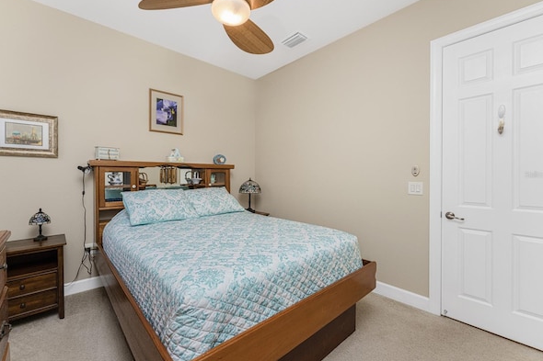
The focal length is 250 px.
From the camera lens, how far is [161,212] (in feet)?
8.07

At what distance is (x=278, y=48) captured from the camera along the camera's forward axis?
3205 millimetres

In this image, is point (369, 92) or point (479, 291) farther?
point (369, 92)

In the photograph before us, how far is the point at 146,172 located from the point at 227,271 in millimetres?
2196

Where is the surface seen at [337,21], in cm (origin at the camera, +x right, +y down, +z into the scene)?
(71, -173, 268)

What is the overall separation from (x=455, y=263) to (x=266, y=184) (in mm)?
2601

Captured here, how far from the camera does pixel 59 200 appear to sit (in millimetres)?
2500

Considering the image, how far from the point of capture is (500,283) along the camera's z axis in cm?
203

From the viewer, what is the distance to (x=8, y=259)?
2064 millimetres

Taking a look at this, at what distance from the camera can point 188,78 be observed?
135 inches

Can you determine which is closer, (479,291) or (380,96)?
(479,291)

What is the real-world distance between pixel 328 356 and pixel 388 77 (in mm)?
2585

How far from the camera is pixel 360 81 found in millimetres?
2844

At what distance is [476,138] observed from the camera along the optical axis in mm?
2122

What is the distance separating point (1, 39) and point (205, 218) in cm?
251

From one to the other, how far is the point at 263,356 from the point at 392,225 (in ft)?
6.34

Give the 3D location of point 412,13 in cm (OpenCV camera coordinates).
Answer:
(136, -163, 243)

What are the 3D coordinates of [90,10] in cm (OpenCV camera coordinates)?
(-186, -175, 245)

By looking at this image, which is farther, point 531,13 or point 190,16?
point 190,16

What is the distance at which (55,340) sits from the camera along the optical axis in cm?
186

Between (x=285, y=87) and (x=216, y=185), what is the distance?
1.80 meters
